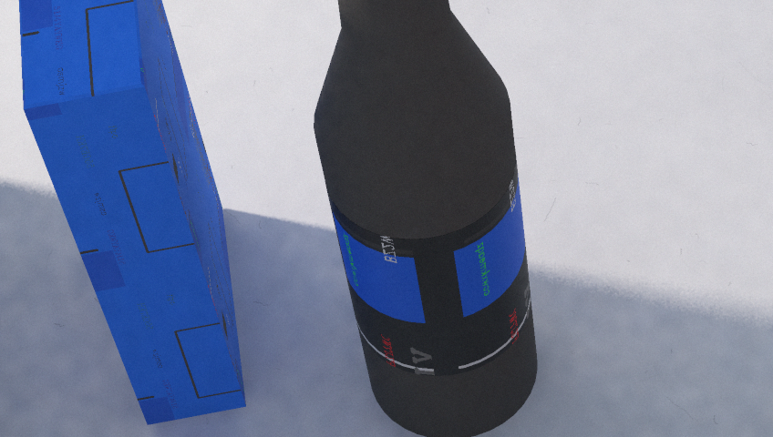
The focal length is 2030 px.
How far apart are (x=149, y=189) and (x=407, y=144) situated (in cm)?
8.7

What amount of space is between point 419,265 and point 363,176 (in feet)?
0.136

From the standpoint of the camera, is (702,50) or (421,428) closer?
(421,428)

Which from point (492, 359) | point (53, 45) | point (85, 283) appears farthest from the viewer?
point (85, 283)

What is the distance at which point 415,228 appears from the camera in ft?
1.997

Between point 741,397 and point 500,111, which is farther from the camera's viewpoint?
point 741,397

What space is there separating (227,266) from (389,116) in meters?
0.186

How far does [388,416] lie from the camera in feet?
2.333

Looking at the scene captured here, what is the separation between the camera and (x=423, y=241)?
613mm

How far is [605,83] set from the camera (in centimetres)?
79.5

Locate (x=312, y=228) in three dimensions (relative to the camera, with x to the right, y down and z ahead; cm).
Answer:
(-2.8, 0.4, 76.7)

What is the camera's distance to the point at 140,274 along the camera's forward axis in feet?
2.142

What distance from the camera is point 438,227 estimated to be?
609 millimetres

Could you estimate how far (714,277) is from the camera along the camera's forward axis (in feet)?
2.400

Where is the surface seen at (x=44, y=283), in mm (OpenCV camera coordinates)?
(-129, 25, 766)

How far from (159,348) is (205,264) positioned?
3.8 centimetres

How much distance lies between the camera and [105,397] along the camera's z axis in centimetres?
73.0

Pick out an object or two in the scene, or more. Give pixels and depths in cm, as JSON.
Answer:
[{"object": "box", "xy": [136, 195], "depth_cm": 62.2}]
